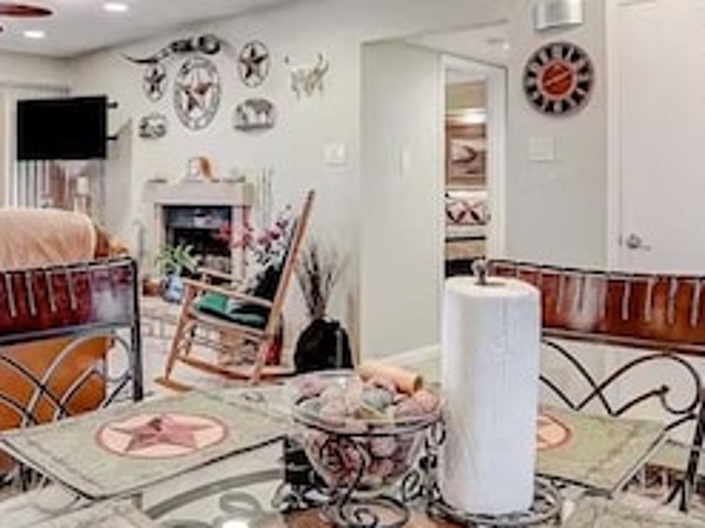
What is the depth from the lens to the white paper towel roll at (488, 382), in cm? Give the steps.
Edges: (492, 277), (487, 516)
Physical size across the view: about 31.4 cm
Size in the image = sqrt((492 - 487)^2 + (516 - 277)^2) = 239 px
Focal length: about 800 px
Depth = focal length * physical size / size in the image = 800 * 31.4 / 239 = 105.1 cm
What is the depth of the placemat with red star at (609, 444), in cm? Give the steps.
Edges: (537, 425), (662, 444)
Physical size across the view: about 21.8 cm
Size in the image = sqrt((662 - 537)^2 + (444 - 425)^2) = 126 px
Depth = focal length * physical size / size in the image = 800 * 21.8 / 126 = 138.4 cm
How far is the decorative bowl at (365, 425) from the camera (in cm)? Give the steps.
Edges: (291, 426), (439, 426)
Physical size across the view: about 19.3 cm
Size in the image = 439 - 291 = 148 px
Depth = focal length * physical size / size in the image = 800 * 19.3 / 148 = 104.3 cm
